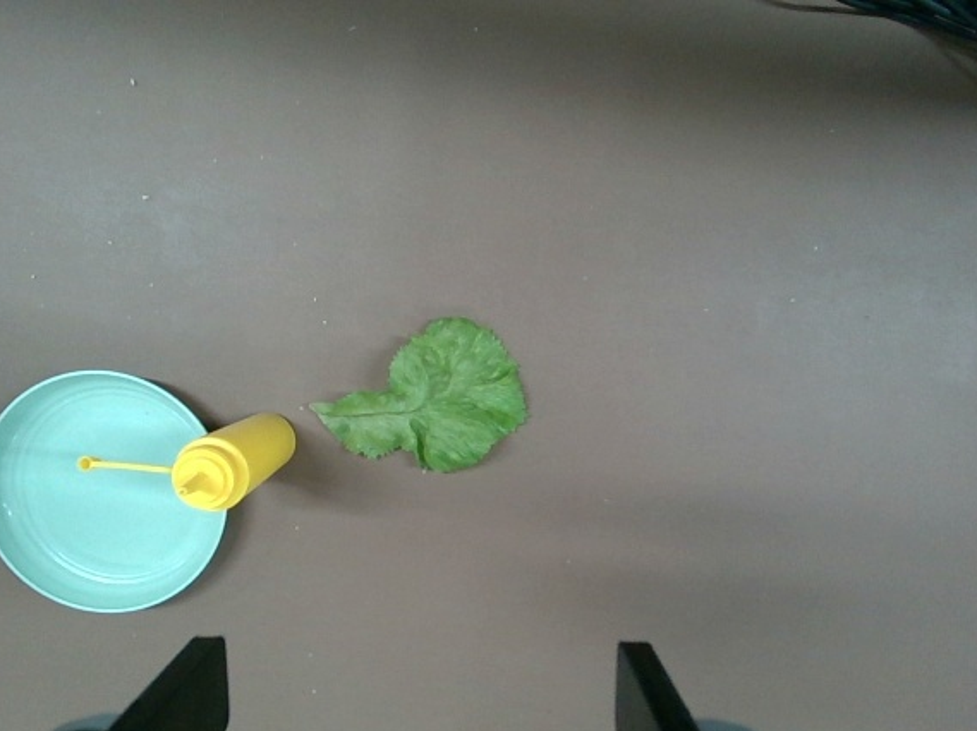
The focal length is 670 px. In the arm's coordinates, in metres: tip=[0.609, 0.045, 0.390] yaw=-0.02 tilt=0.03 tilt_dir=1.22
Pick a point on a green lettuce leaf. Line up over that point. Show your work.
Green lettuce leaf: pixel (450, 402)
Where the gripper would land: (447, 449)
Offset right in the picture ≈ 0.003 m
Offset up in the picture ≈ 0.039 m
Picture right, in the arm's axes = (cos(yaw), sin(yaw)) = (cos(-0.02), sin(-0.02)) = (1.000, -0.020)
Picture up, in the arm's axes = (-sin(yaw), cos(yaw)) = (0.020, 1.000)
Move = offset right × picture right + offset up × picture up = 0.003 × (1.000, -0.020) + 0.039 × (0.020, 1.000) = (0.004, 0.039) m
Target = tip + move = (0.609, 0.045) + (0.004, 0.039) = (0.613, 0.084) m
Distance to move = √(0.004² + 0.039²) = 0.039 m
Lined up before the move (within 0.02 m)? 0.039 ≥ 0.02, so no
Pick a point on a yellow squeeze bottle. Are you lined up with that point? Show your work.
Yellow squeeze bottle: pixel (224, 464)
Where the gripper would land: (447, 449)
Offset right in the picture ≈ -0.139 m
Offset up in the picture ≈ 0.010 m (measured parallel to the ground, though from here the point appears below the landing spot)
Picture right, in the arm's axes = (cos(yaw), sin(yaw)) = (cos(-0.02), sin(-0.02)) = (1.000, -0.020)
Picture up, in the arm's axes = (-sin(yaw), cos(yaw)) = (0.020, 1.000)
Move = offset right × picture right + offset up × picture up = -0.139 × (1.000, -0.020) + 0.010 × (0.020, 1.000) = (-0.139, 0.013) m
Target = tip + move = (0.609, 0.045) + (-0.139, 0.013) = (0.470, 0.058) m
Distance to move = √((-0.139)² + 0.013²) = 0.140 m
Lined up (within 0.02 m)? 0.140 ≥ 0.02, so no
